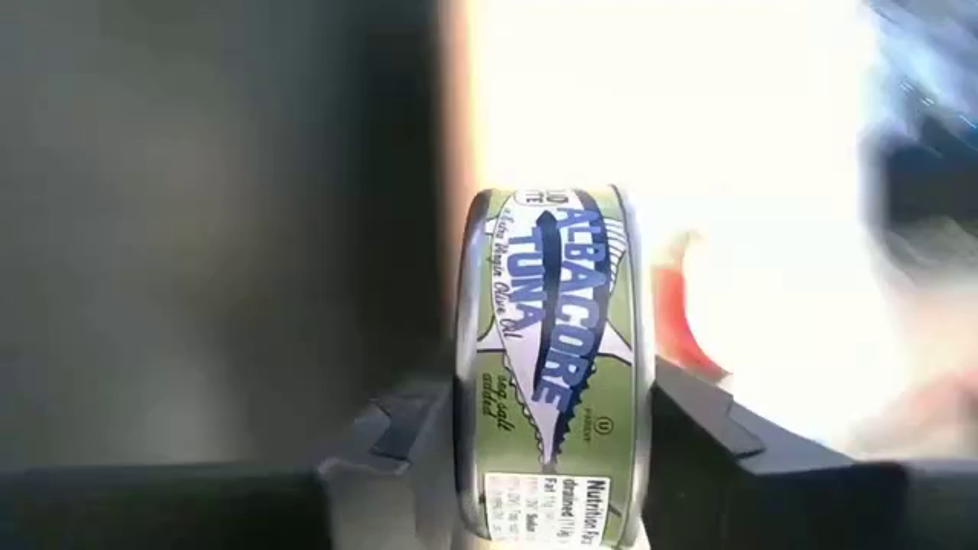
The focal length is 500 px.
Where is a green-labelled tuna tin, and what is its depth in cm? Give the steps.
Pixel: (553, 425)
Edges: (457, 367), (651, 367)
Size in the image = 651 - 457 = 194 px
Actual size ≈ 3.1 cm
Depth = focal length × actual size / size in the image = 500 × 3.1 / 194 = 8.0 cm
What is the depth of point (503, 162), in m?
0.216
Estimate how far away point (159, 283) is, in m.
0.276
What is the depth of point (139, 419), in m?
0.270
